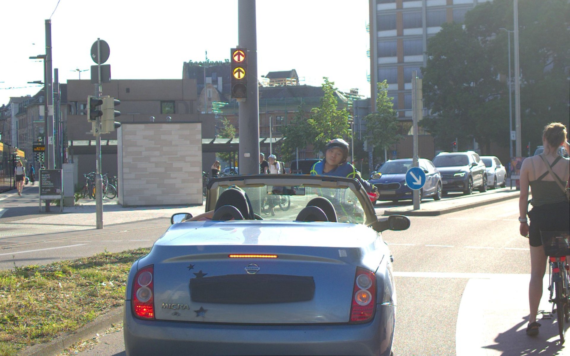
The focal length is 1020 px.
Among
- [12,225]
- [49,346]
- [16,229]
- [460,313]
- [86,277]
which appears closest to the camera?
[49,346]

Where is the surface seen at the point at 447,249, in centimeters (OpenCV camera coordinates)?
(277, 126, 1711)

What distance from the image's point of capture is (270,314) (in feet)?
19.2

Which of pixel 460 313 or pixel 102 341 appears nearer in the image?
pixel 102 341

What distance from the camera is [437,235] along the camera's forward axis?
19.7 m

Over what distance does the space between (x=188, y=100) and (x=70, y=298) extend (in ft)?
207

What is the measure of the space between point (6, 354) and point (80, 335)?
3.44 ft

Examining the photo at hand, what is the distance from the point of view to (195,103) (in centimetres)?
7279

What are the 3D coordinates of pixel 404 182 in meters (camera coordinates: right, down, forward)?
(3.83, 0.26, 31.99)

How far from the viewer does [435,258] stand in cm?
1553

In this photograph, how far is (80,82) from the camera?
2802 inches

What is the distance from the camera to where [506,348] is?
27.5ft

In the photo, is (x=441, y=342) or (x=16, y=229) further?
(x=16, y=229)

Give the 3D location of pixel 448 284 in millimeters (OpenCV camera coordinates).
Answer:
(2022, 1345, 12469)

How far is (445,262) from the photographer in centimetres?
1503

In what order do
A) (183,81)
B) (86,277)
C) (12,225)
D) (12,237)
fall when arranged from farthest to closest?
(183,81), (12,225), (12,237), (86,277)

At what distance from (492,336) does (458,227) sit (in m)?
13.1

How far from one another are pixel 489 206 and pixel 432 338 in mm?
21852

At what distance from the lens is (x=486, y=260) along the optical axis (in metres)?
15.4

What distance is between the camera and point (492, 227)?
21836 millimetres

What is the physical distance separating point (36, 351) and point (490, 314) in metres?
4.73

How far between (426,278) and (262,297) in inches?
298

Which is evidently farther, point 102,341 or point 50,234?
point 50,234
